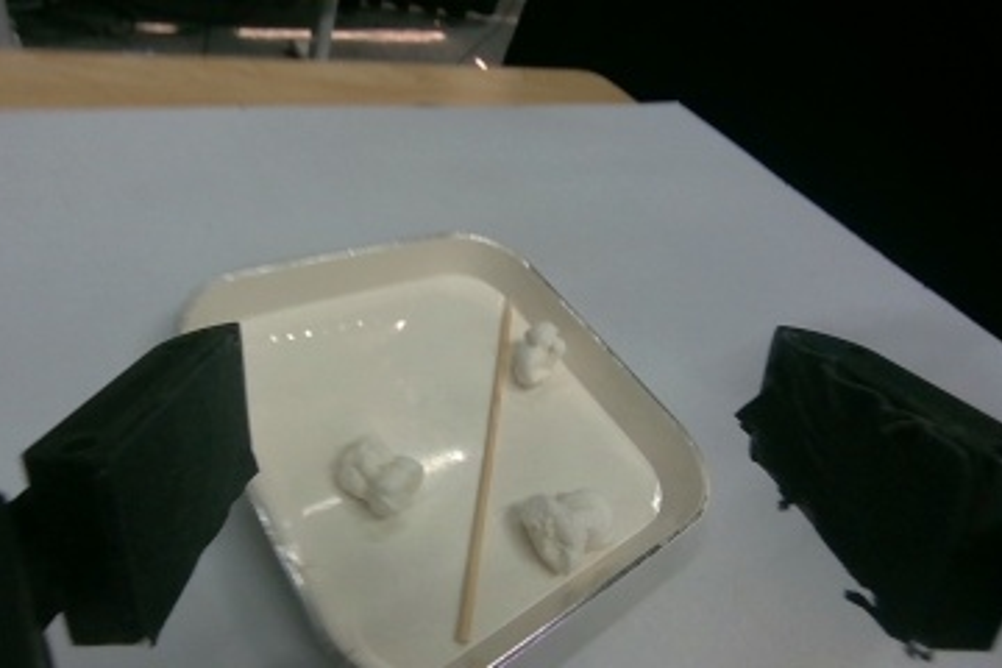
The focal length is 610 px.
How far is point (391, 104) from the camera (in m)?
0.419
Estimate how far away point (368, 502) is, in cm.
18.6
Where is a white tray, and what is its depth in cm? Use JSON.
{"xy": [368, 324], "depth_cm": 24.0}
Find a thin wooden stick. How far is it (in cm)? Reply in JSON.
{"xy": [505, 327], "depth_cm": 26.1}
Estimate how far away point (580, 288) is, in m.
0.304
